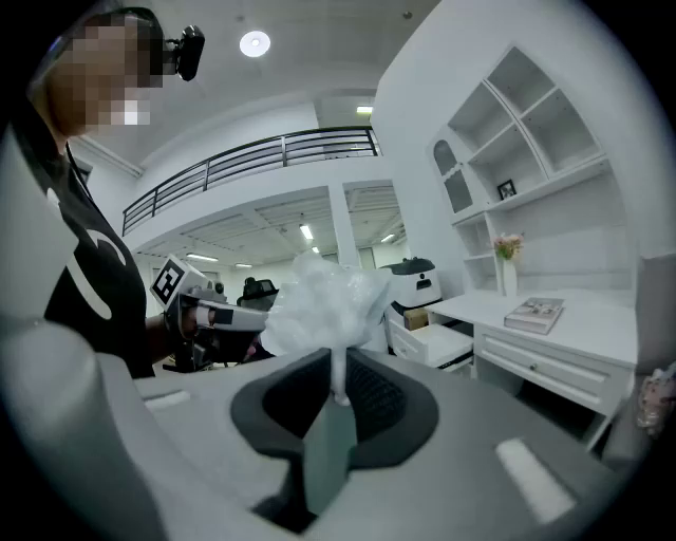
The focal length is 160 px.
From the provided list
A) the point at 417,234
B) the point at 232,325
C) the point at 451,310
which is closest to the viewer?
the point at 232,325

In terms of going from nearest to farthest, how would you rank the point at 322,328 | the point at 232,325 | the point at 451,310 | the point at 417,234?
the point at 322,328, the point at 232,325, the point at 451,310, the point at 417,234

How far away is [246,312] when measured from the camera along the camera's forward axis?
0.176 m

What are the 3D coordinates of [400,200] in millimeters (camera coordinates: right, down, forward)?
(932, -1045, 2194)

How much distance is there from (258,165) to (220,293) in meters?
3.062

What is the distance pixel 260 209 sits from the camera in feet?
9.400

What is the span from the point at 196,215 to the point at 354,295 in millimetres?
3184

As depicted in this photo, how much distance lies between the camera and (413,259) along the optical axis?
4.700ft

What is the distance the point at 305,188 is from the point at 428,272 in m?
1.971

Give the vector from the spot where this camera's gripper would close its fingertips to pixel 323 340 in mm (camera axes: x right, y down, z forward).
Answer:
(-4, -1, 4)

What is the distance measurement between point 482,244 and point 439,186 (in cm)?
56.0

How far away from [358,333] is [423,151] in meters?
2.073

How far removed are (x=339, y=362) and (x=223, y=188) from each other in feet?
10.011

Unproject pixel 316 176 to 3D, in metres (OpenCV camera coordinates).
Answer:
(-0.338, -1.399, 2.191)

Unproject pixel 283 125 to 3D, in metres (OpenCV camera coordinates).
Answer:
(-1.085, -2.844, 2.398)

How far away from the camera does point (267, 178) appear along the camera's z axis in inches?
84.22

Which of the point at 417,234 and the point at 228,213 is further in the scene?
the point at 228,213

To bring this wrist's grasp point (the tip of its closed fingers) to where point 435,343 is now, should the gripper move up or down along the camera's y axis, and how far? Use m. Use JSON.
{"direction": "down", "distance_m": 0.326}

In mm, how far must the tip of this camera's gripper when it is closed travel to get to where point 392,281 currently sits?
65

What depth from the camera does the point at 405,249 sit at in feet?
19.670

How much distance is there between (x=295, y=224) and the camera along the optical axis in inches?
150.88

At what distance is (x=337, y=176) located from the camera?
2.216m

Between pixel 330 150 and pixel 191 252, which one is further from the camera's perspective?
pixel 191 252

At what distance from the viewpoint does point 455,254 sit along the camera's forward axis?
52.95 inches

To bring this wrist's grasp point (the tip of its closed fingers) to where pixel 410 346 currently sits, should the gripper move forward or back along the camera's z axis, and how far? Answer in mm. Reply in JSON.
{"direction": "forward", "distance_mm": 569}

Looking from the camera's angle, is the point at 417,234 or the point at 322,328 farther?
the point at 417,234

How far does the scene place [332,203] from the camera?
2198mm
